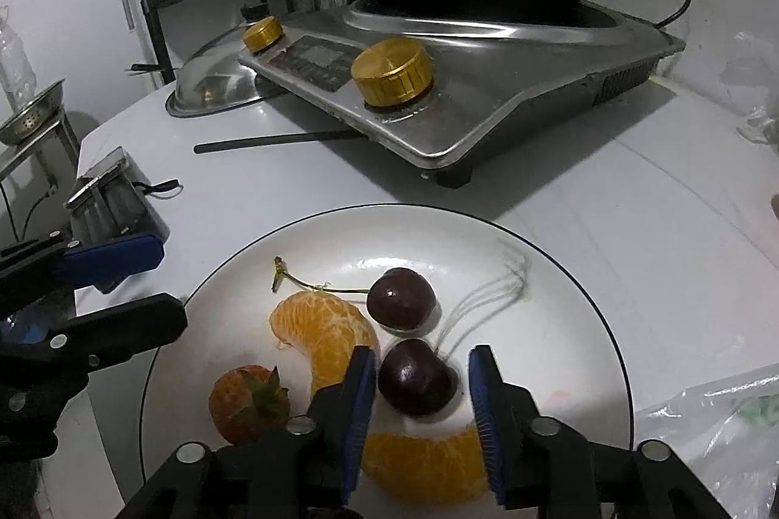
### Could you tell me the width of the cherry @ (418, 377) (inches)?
Best guess: 1.1 in.

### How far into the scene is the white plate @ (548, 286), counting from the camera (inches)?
The white plate @ (548, 286) sits about 5.7 in away.

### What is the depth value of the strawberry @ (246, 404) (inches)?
I'd estimate 4.3 in.

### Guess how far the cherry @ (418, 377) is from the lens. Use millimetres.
It's about 124 mm away.

